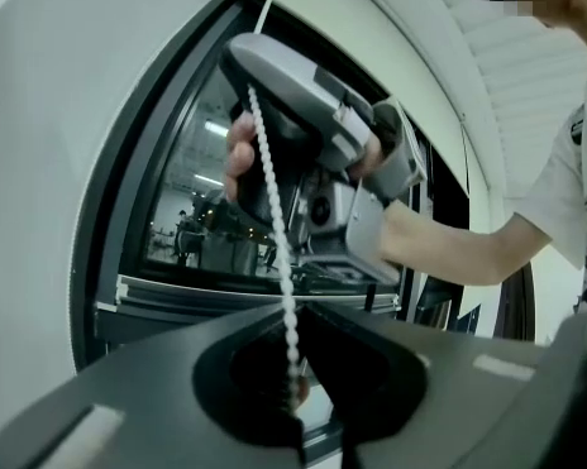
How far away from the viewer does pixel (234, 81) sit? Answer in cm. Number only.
9.6

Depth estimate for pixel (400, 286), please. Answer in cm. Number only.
58.9

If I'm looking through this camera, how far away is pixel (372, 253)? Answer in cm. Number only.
10.9

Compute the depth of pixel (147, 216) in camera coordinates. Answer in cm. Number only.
26.2

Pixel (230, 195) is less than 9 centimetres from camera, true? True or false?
False.

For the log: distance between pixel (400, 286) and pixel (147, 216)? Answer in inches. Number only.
27.7

